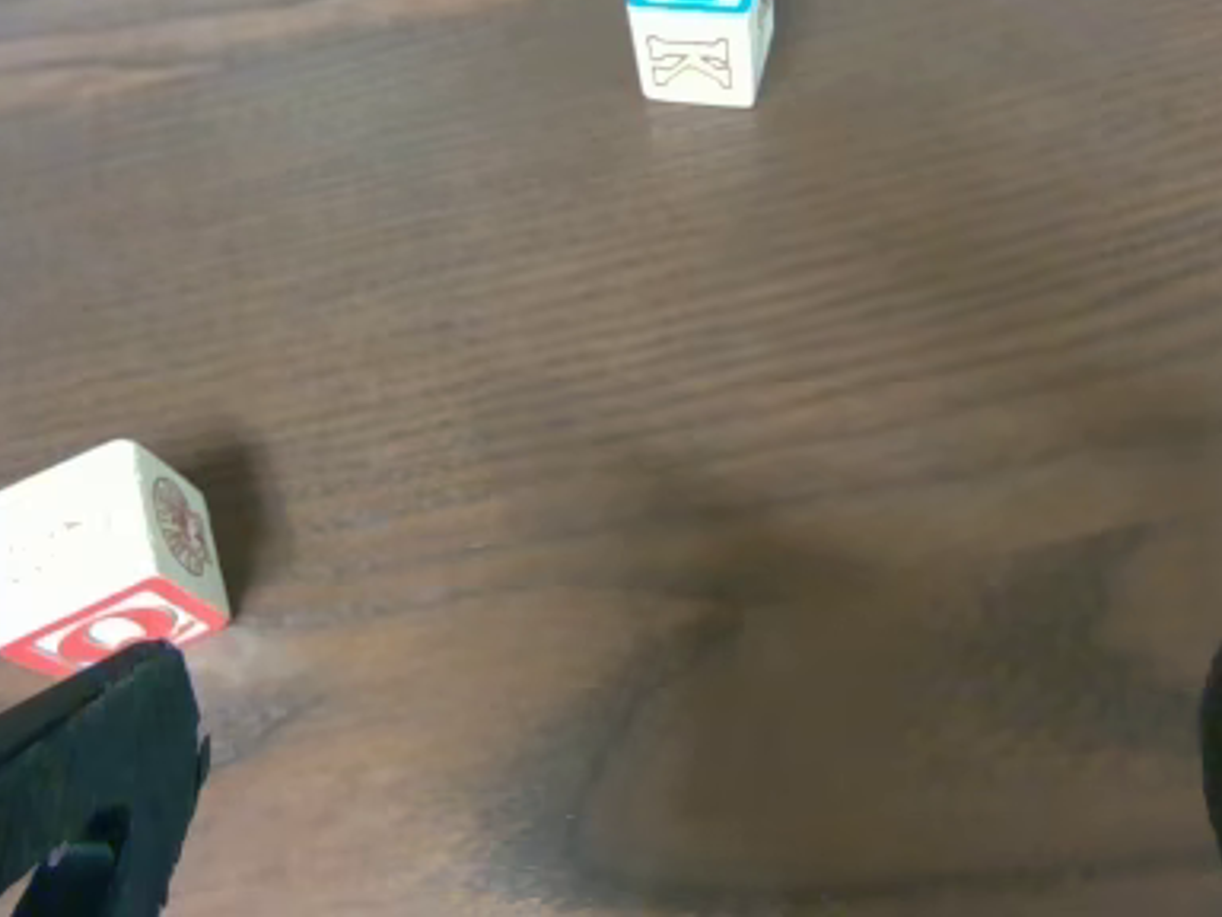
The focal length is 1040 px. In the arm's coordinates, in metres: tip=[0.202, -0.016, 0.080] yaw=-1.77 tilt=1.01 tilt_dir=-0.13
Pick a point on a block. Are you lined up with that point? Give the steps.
Block: at (97, 533)
Where the gripper would land if lowered vertically: (748, 848)
Offset right in the picture ≈ -0.112 m
Offset up in the picture ≈ 0.047 m
Picture right, in the arm's axes = (cos(yaw), sin(yaw)) = (cos(-1.77), sin(-1.77)) = (-0.198, -0.980)
Picture up, in the arm's axes = (-sin(yaw), cos(yaw)) = (0.980, -0.198)
Move = offset right * picture right + offset up * picture up = -0.112 * (-0.198, -0.980) + 0.047 * (0.980, -0.198) = (0.068, 0.100) m
Target = tip + move = (0.202, -0.016) + (0.068, 0.100) = (0.270, 0.084) m
Length of the move = sqrt(0.068^2 + 0.100^2) = 0.121 m
Lined up (within 0.02 m)? 0.121 >= 0.02, so no
